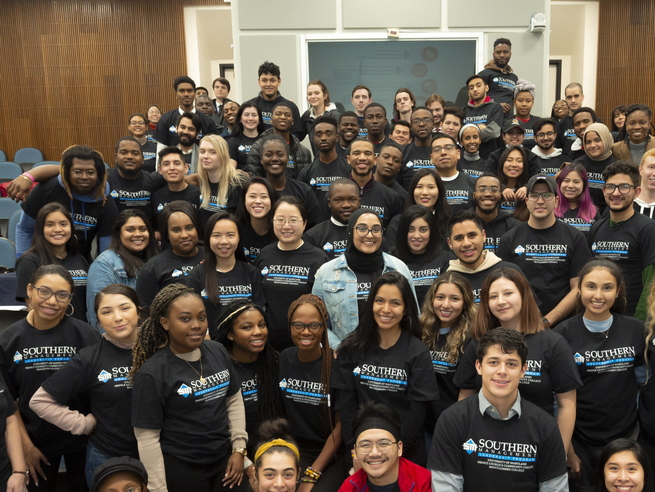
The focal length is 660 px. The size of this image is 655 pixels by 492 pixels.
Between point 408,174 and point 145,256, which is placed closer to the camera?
point 145,256

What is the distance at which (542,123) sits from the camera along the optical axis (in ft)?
19.3

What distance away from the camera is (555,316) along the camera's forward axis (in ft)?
11.1

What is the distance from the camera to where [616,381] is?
2621mm

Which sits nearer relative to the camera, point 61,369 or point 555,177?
point 61,369

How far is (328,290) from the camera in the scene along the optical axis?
3336 millimetres

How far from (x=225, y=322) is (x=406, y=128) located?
10.5 feet

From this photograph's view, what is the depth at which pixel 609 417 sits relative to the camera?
8.56 ft

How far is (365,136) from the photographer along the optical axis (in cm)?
636

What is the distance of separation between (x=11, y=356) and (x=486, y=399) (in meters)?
2.03

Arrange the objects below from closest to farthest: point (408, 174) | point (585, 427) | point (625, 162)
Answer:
point (585, 427), point (625, 162), point (408, 174)

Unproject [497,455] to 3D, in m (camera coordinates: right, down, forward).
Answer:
(0.63, 0.78, 2.33)

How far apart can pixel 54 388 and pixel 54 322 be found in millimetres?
346

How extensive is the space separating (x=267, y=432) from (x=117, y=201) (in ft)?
8.14

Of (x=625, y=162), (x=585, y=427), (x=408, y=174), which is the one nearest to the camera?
(x=585, y=427)

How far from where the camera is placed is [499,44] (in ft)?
22.5

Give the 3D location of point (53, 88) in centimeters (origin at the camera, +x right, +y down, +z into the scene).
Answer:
(-461, -260, 1231)

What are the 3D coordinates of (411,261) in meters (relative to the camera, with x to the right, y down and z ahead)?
(0.46, 0.09, 3.55)

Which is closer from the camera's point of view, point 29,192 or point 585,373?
point 585,373

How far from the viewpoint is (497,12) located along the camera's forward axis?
7439 mm

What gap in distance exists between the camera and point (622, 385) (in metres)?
2.62

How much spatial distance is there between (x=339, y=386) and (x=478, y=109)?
4.17 metres

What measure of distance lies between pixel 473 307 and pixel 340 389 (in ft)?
2.26
